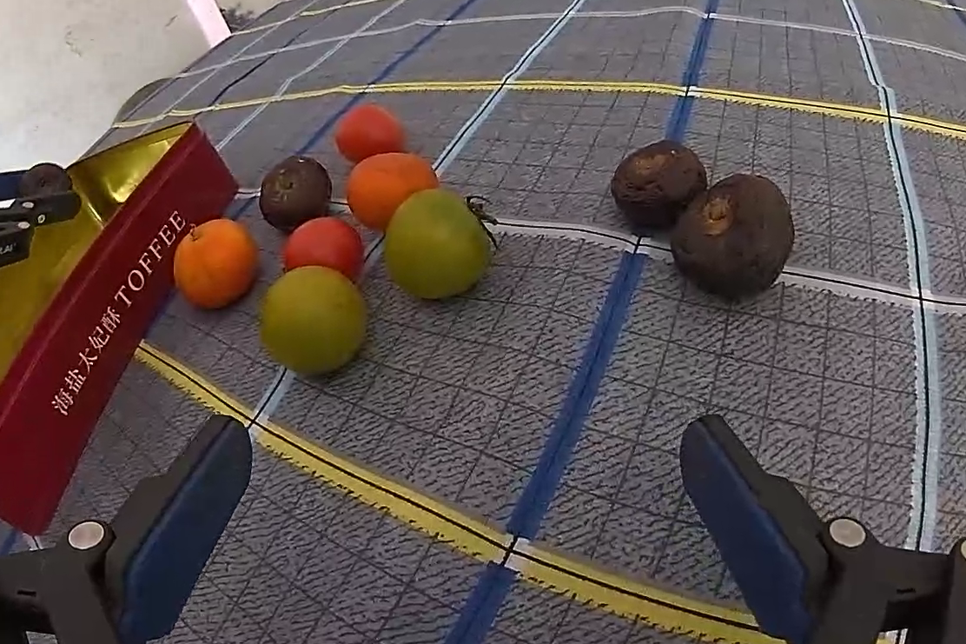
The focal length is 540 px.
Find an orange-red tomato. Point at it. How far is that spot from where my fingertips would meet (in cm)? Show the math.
Where the fingertips would meet: at (469, 415), depth: about 12.9 cm
Orange-red tomato: at (327, 240), depth: about 19.4 cm
Forward = object depth - fingertip depth = 19.4 - 12.9 = 6.5 cm
Right of the fingertips: about -5.2 cm
Down from the fingertips: about -4.7 cm
Straight-line distance = sqrt(forward^2 + right^2 + down^2) = sqrt(6.5^2 + (-5.2)^2 + (-4.7)^2) = 9.6 cm
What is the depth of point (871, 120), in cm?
18.8
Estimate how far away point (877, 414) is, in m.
0.110
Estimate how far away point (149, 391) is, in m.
0.199
